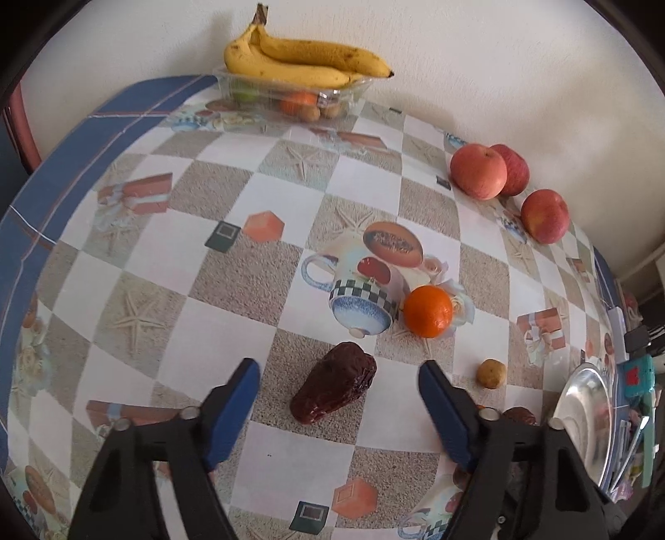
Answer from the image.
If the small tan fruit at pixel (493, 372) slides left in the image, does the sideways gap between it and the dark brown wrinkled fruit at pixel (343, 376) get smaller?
Yes
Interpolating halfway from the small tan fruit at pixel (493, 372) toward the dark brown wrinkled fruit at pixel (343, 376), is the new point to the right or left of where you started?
Left
